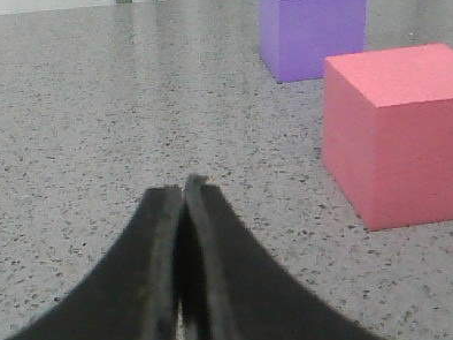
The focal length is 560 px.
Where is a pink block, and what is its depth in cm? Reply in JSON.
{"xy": [421, 126], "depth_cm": 22.5}
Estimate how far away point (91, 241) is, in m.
0.250
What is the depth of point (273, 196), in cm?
27.1
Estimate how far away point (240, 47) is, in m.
0.468
